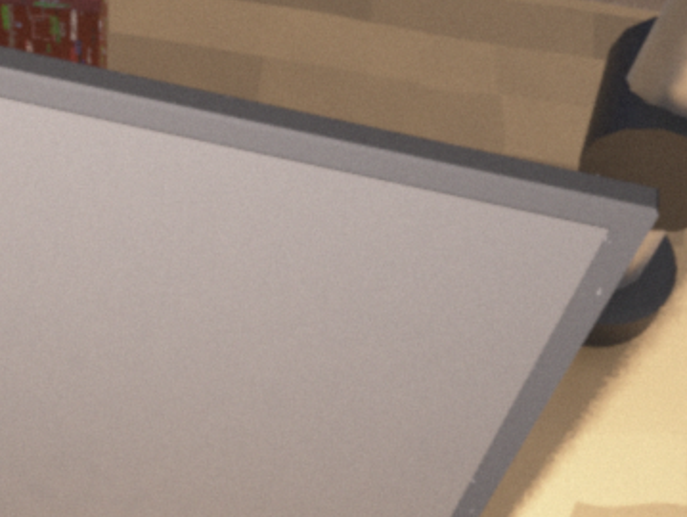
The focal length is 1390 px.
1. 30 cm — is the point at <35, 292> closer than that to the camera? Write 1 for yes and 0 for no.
0
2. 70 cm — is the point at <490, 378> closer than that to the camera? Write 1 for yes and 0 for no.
1
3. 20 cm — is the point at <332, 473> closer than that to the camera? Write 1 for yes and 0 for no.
0
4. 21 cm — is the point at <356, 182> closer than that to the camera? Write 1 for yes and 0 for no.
0
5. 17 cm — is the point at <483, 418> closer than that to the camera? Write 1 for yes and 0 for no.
0
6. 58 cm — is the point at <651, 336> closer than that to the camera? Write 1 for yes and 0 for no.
0
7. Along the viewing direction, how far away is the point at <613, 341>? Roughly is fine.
86 cm
